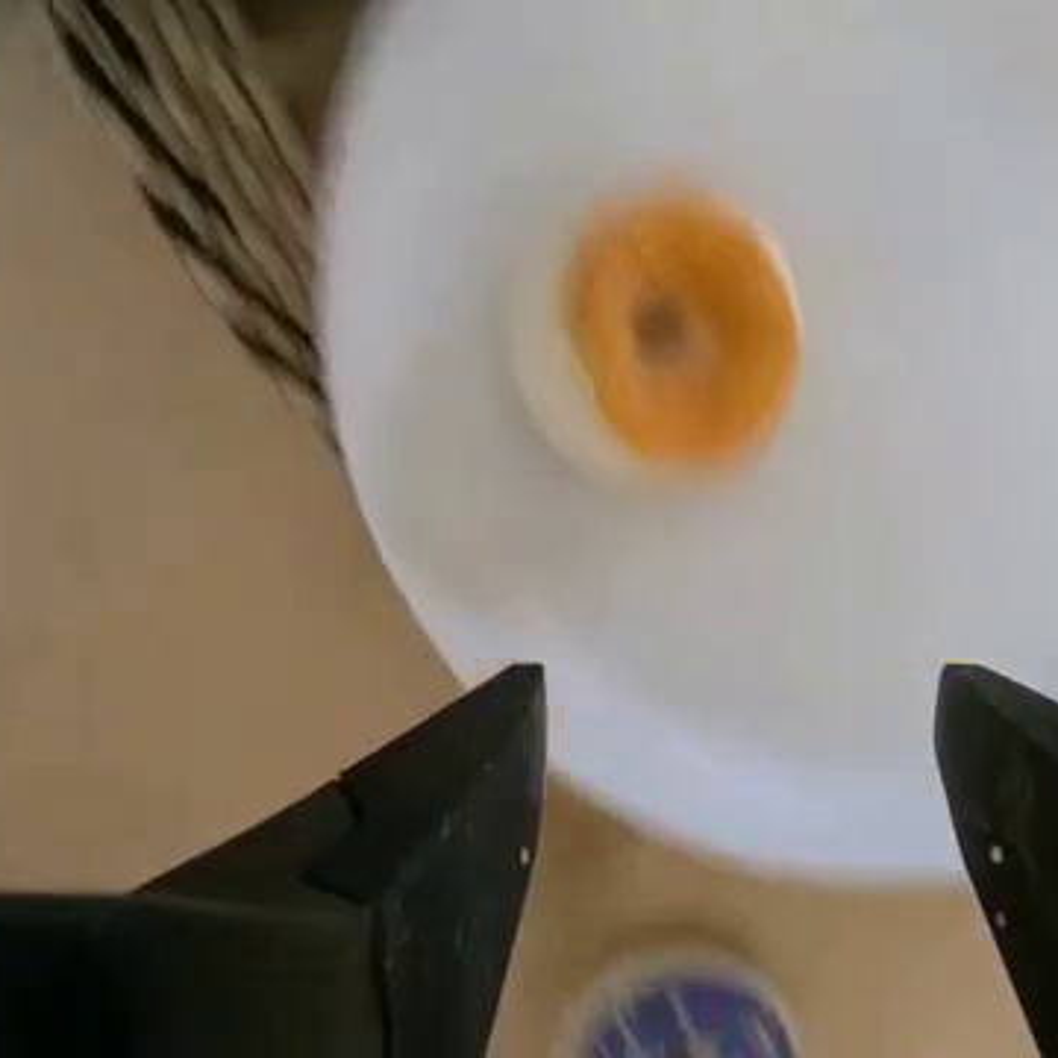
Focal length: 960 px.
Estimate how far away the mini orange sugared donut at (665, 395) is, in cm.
15.8
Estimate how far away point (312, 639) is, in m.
0.18
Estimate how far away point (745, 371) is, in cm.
15.0
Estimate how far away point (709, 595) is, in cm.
17.8
